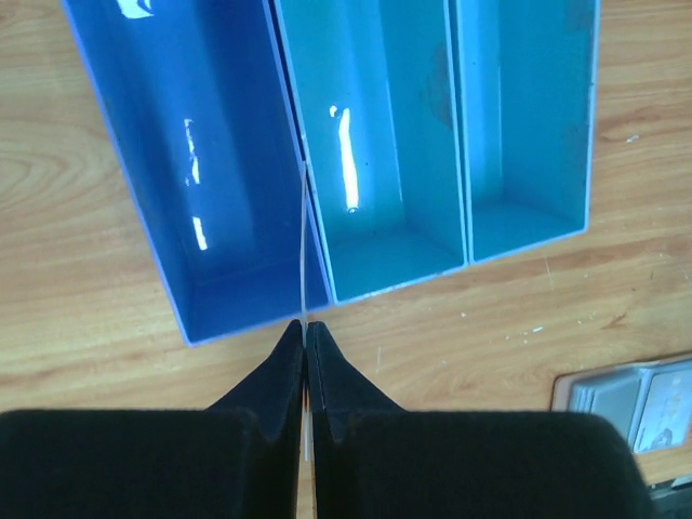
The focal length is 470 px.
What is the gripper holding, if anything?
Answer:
A thin, pale object seen edge-on
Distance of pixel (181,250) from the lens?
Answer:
About 10.2in.
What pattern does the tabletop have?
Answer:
The tabletop has a light brown wood grain pattern.
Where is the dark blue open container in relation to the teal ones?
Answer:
The dark blue container is next to the teal ones, on their left.
